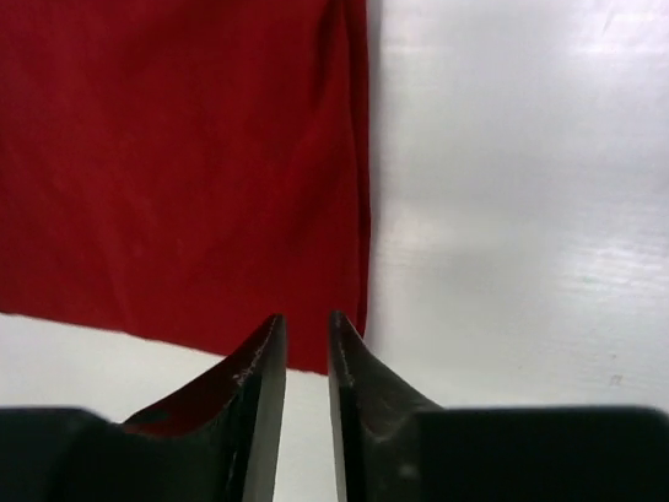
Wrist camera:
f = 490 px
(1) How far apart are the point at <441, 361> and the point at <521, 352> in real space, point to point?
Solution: About 1.3 inches
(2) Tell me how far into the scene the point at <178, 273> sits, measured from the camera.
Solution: About 9.1 inches
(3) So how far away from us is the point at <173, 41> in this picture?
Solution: About 7.4 inches
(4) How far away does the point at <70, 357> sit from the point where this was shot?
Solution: About 12.3 inches
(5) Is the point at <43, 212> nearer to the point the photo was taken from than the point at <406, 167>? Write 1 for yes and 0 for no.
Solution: 0
